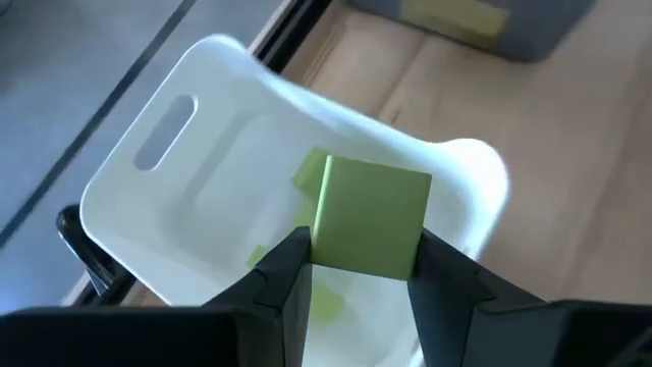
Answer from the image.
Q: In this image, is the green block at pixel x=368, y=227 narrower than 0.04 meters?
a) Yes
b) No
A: a
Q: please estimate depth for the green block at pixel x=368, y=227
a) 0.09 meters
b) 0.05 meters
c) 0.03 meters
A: a
